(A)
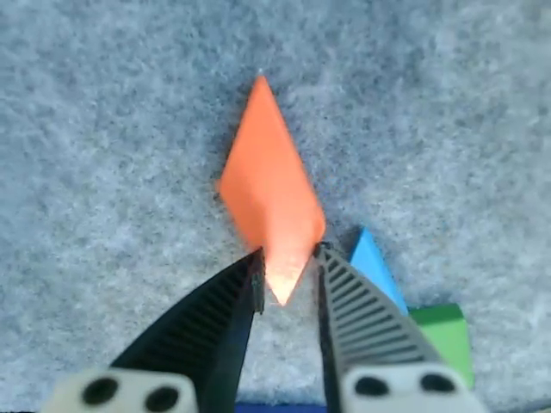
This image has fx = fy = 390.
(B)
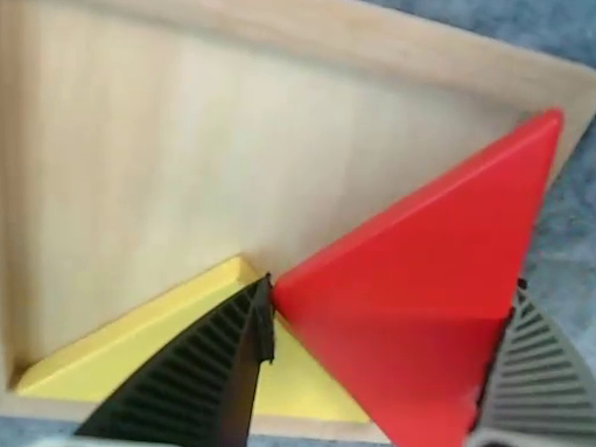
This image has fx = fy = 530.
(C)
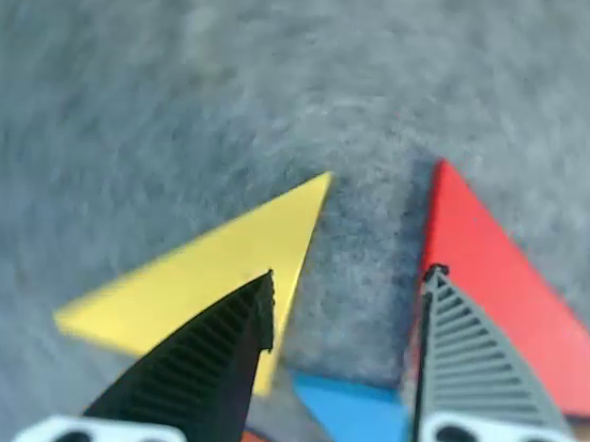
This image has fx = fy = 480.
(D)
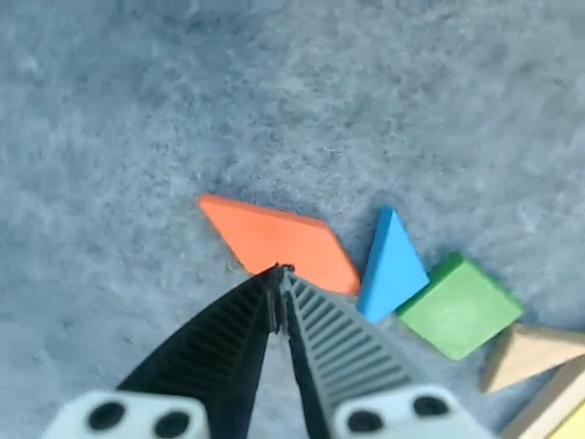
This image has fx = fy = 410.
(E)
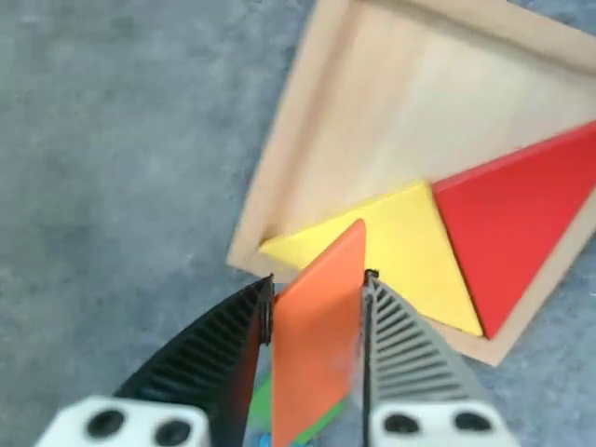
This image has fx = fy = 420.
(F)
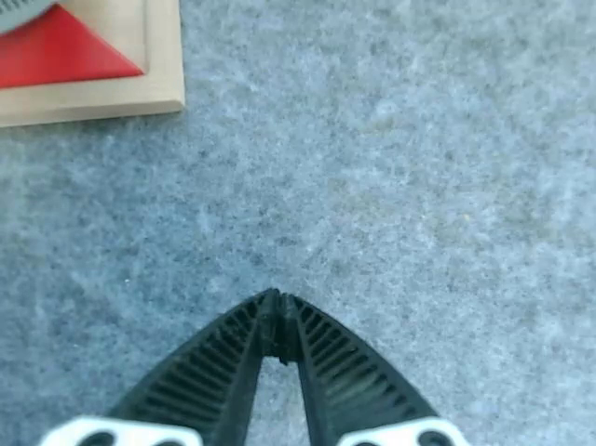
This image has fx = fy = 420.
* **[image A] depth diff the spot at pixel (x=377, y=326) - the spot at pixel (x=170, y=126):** -2.6 cm
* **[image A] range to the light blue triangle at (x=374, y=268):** 12.0 cm
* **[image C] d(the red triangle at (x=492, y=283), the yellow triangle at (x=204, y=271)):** 7.9 cm
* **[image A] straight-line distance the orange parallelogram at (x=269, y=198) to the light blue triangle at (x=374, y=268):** 3.9 cm
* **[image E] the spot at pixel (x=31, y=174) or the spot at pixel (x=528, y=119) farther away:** The spot at pixel (x=31, y=174)
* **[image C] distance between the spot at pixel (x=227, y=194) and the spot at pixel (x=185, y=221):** 1.5 cm
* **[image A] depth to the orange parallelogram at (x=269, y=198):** 11.4 cm
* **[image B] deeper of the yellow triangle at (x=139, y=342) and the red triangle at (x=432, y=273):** The yellow triangle
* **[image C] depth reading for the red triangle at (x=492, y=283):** 13.0 cm
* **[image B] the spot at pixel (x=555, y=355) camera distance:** 9.1 cm
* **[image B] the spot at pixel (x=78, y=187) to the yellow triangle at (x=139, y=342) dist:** 4.0 cm
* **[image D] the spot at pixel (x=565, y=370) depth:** 17.2 cm
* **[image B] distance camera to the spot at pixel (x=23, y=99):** 10.2 cm
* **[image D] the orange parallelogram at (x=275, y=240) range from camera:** 15.0 cm
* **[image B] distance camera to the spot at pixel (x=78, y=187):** 11.4 cm
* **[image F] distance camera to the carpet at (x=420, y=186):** 14.3 cm
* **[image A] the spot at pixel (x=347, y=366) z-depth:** 7.7 cm
